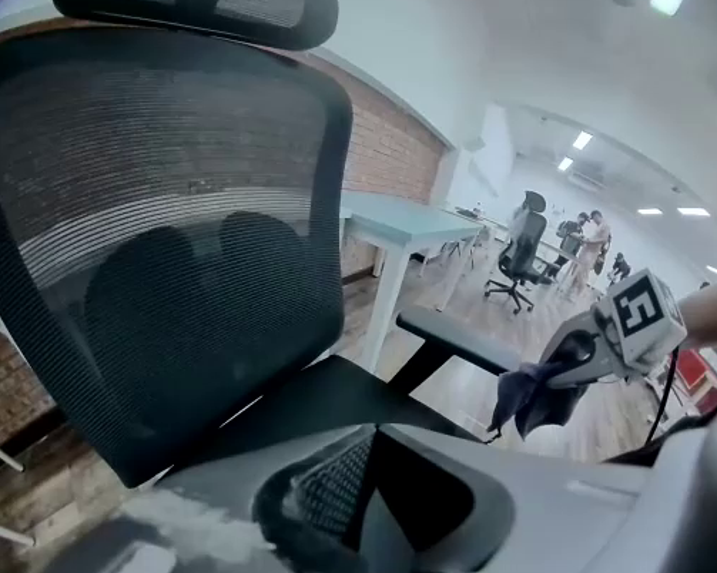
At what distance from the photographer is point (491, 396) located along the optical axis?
0.99 meters

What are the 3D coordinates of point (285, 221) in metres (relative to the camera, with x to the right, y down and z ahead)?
(-0.099, -0.090, 0.288)

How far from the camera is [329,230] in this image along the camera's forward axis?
0.36 metres

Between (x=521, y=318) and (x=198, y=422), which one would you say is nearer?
(x=198, y=422)

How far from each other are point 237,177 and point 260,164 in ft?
0.12

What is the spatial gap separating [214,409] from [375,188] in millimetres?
1655

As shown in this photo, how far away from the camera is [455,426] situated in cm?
35.2

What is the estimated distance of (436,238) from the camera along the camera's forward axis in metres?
0.69

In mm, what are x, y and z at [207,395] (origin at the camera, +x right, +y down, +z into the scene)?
(-198, 134, 225)

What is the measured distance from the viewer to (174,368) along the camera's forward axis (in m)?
0.19

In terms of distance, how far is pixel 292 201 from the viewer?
0.29m

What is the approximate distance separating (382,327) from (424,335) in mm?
366

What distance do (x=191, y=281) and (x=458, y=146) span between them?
265.9cm

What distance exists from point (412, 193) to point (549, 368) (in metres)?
2.11

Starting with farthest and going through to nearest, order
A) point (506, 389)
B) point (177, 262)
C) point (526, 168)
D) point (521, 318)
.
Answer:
1. point (526, 168)
2. point (521, 318)
3. point (506, 389)
4. point (177, 262)

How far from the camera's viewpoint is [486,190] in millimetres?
3409

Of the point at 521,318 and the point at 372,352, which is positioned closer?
the point at 372,352

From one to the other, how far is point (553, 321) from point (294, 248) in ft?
10.16

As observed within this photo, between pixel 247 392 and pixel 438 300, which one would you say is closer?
pixel 247 392

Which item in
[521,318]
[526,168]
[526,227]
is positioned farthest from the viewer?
[526,168]

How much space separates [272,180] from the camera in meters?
0.26

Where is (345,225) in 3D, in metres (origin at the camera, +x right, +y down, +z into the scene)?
(-0.039, -0.183, 0.646)

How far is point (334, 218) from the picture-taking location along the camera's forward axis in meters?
0.36
